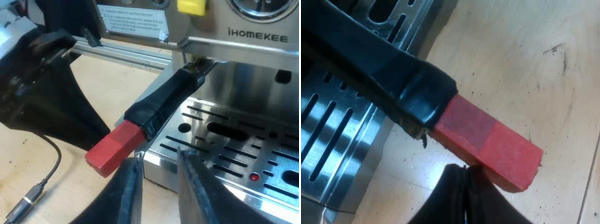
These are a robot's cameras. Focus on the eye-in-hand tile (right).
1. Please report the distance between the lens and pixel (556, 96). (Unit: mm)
Roughly 358 mm
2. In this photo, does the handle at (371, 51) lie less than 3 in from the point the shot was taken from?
No
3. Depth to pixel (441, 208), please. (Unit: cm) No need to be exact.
Roughly 8 cm
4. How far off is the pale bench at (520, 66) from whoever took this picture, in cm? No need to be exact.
Roughly 36 cm
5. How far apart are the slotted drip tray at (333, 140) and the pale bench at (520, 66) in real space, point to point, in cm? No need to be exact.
Roughly 24 cm
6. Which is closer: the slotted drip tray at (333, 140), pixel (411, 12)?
The slotted drip tray at (333, 140)
